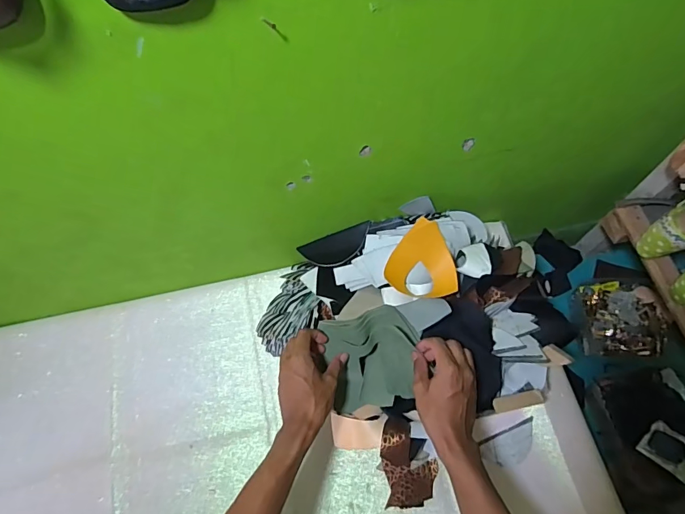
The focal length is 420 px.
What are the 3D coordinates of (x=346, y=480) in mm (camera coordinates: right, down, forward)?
(6, 357, 674)

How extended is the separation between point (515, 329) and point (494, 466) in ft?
0.768

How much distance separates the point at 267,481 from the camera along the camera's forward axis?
0.450 m

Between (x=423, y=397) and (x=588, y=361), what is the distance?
0.510m

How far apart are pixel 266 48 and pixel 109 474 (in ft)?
2.269

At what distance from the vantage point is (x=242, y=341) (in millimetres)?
773

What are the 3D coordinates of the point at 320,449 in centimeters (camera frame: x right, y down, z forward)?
(-3.6, 31.4, 68.7)

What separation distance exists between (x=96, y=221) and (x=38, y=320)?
325mm

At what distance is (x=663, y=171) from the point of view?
697 millimetres

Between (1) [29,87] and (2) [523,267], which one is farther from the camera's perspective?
(2) [523,267]

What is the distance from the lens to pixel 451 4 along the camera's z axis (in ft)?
1.257

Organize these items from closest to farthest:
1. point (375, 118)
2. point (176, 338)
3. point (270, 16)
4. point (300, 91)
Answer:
1. point (270, 16)
2. point (300, 91)
3. point (375, 118)
4. point (176, 338)

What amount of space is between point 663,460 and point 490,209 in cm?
51.9

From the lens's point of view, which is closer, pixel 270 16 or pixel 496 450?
pixel 270 16

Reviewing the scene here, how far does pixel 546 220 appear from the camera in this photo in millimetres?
909

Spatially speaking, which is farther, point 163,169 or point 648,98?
point 648,98

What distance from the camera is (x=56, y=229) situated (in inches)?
23.72

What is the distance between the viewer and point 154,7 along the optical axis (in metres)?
0.316

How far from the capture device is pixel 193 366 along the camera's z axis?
75.7 centimetres

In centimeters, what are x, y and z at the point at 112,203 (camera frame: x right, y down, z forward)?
(-31.0, -7.2, 56.8)

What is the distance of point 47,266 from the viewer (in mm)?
679

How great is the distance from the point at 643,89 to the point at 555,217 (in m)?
0.371

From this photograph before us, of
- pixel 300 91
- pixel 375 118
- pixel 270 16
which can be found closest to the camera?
pixel 270 16
